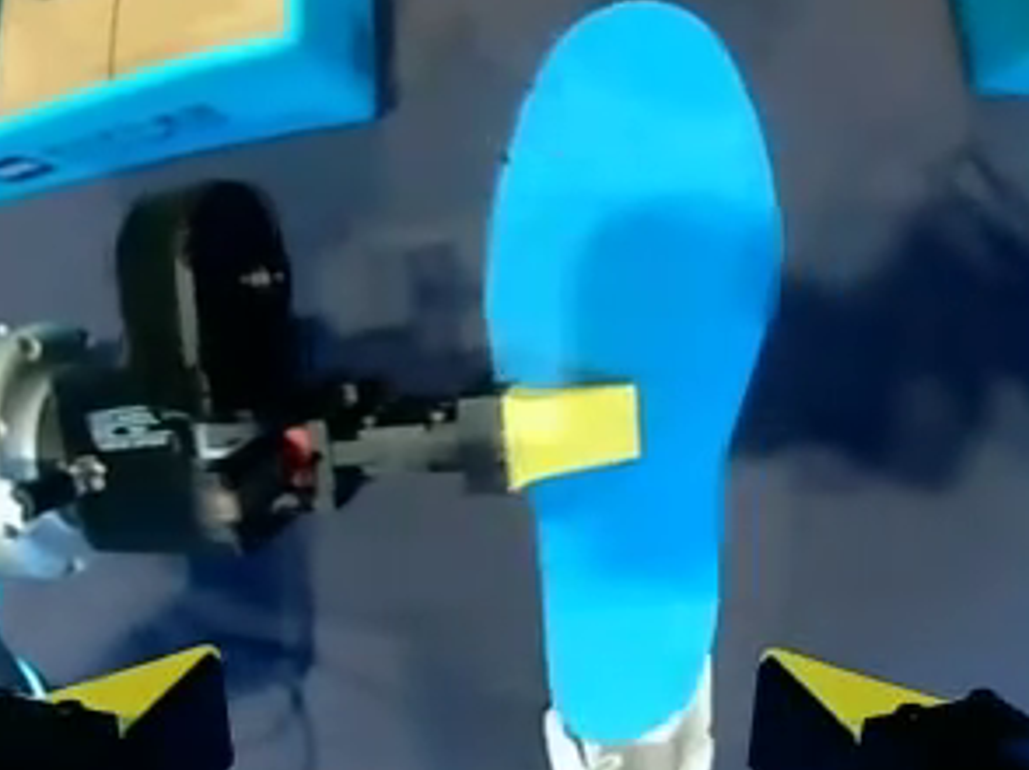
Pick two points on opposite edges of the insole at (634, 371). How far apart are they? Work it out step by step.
Real size ≈ 7.6 cm
Edges: (495, 371), (750, 371)
Size in the image = 750 - 495 = 255 px
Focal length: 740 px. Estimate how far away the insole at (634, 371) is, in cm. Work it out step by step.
Depth = focal length · real size / size in the image = 740 · 7.6 / 255 = 22.1 cm
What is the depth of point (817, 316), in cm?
43.2
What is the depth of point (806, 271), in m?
0.430
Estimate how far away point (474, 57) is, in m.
0.444
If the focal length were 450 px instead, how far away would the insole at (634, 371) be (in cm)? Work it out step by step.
Depth = focal length · real size / size in the image = 450 · 7.6 / 255 = 13.4 cm
